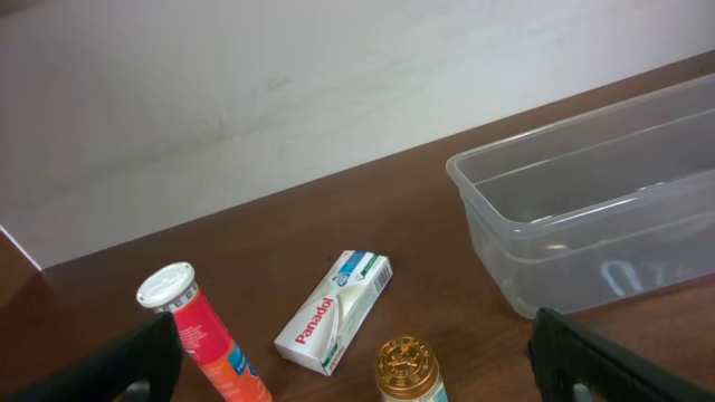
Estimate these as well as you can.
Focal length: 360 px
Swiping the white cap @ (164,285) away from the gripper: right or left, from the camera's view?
left
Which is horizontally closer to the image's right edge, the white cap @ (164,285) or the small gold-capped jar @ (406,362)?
the small gold-capped jar
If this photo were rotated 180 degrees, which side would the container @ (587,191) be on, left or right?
left
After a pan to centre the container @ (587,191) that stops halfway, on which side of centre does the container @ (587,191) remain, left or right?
right
